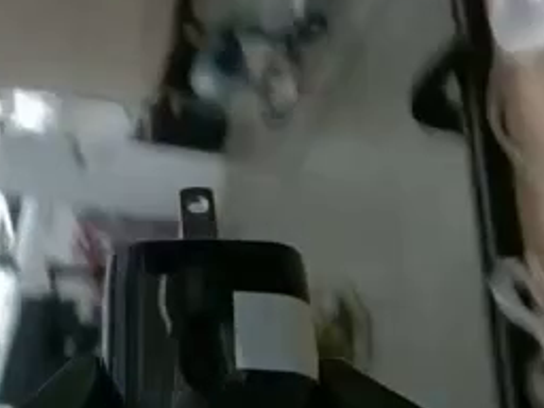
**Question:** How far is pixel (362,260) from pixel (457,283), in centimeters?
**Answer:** 64.8 centimeters

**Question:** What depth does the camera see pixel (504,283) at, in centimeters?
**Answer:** 44.6 centimeters

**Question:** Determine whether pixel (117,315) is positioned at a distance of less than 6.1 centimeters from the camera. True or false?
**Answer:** False

